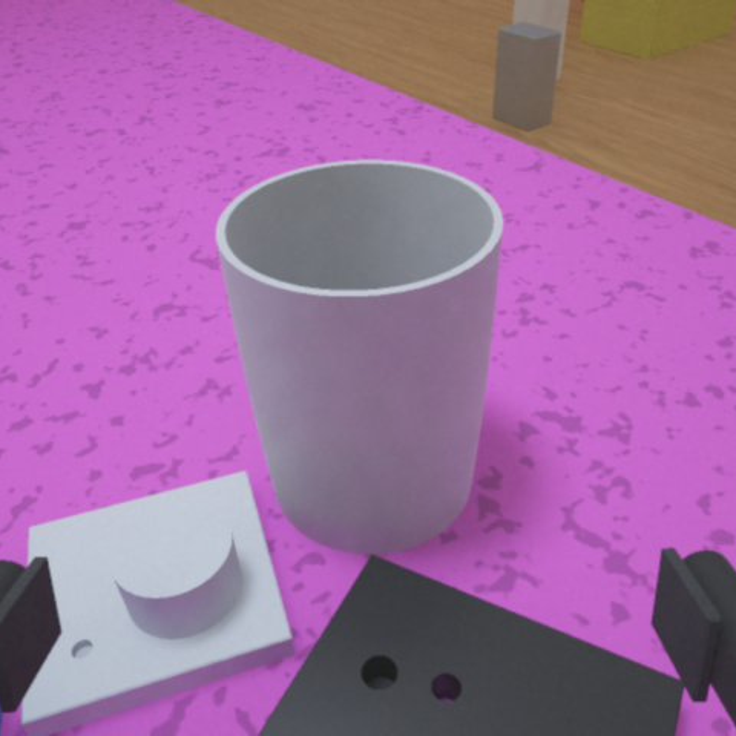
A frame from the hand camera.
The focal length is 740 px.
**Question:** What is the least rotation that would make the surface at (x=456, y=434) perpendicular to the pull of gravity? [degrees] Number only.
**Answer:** 88

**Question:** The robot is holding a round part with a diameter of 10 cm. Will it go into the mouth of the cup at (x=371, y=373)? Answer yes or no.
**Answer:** No.

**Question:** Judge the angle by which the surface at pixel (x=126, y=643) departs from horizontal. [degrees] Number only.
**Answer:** 0

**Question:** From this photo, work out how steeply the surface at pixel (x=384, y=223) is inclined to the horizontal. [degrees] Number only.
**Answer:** 89

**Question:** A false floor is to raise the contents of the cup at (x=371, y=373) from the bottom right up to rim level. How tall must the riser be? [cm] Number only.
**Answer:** 9

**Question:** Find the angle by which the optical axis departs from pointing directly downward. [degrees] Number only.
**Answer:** 51

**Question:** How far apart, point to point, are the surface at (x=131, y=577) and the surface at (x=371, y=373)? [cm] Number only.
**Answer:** 8

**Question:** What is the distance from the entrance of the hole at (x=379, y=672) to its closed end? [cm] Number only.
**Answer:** 1

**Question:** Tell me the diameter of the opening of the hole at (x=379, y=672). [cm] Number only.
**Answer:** 1

